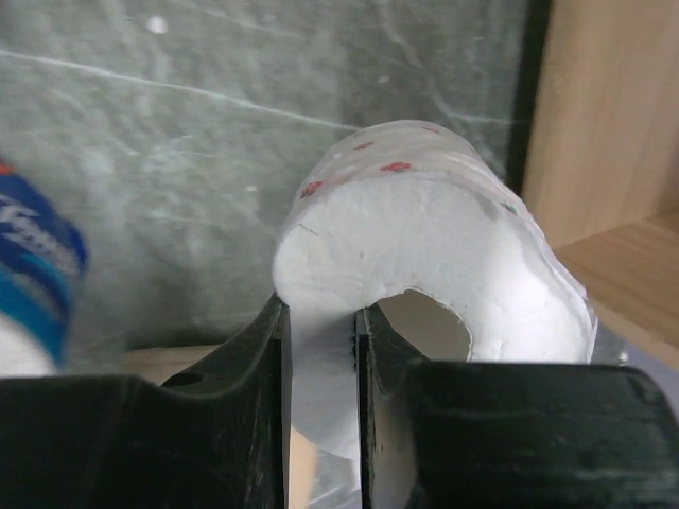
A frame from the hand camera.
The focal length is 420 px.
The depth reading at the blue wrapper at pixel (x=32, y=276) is 159 mm.
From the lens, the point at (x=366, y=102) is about 266 mm away.
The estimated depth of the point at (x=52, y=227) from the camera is 200 mm.
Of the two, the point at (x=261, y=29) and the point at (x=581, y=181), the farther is the point at (x=581, y=181).
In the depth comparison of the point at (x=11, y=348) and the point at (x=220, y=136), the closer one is the point at (x=11, y=348).
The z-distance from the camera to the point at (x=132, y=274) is 254 mm.
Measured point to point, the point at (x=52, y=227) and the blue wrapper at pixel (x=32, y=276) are 51 mm apart.
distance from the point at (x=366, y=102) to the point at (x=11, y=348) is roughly 220 mm
